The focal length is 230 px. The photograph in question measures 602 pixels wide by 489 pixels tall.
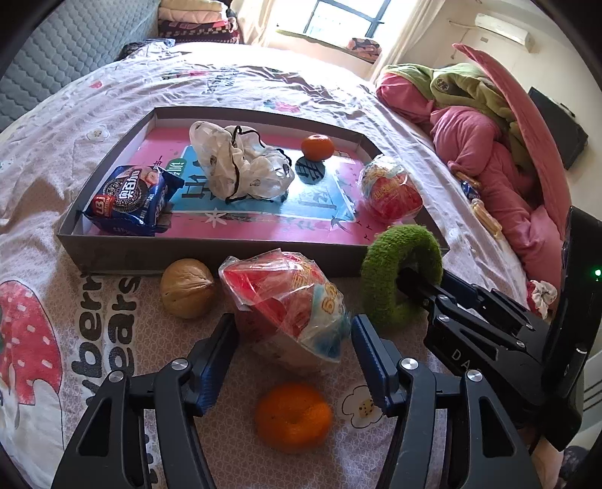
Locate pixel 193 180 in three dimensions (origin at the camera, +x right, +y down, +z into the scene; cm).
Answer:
(-9.3, -7.0, 18.6)

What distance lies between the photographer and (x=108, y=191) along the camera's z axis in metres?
0.116

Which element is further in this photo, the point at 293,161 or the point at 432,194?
the point at 432,194

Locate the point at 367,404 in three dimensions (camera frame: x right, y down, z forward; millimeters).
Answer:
(44, 92, 121)

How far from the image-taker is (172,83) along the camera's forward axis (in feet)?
1.038

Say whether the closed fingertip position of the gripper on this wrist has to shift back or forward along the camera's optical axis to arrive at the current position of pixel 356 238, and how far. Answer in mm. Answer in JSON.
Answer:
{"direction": "forward", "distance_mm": 63}

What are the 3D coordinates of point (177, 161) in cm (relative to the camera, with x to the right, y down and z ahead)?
(-12.1, -9.8, 19.8)

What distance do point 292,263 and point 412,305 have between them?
98 mm

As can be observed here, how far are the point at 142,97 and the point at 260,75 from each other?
13.59 inches

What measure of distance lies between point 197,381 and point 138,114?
0.358 metres

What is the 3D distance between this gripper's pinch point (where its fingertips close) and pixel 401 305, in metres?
0.072

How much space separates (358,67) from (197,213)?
3.120 m

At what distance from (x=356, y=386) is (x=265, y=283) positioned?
9.2 centimetres

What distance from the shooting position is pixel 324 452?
0.096 metres

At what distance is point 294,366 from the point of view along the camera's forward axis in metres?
0.098

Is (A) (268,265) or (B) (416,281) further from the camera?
(B) (416,281)

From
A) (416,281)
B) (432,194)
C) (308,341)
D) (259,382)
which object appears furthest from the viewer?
(432,194)

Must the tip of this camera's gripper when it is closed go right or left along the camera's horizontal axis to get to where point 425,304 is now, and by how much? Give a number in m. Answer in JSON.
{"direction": "right", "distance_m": 0.083}

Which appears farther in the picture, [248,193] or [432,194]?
[432,194]

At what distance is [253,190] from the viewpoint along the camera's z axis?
0.157 meters

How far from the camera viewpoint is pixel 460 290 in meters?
0.155

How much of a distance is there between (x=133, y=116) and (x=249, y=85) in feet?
0.917

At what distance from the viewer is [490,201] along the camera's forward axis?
0.450 metres

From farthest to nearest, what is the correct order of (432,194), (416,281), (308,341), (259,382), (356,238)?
(432,194) → (356,238) → (416,281) → (259,382) → (308,341)

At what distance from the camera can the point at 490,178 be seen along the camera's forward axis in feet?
1.459

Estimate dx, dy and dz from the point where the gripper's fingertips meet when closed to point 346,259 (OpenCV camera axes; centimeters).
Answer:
(3.3, -3.4, 2.2)

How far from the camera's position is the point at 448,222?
0.292m
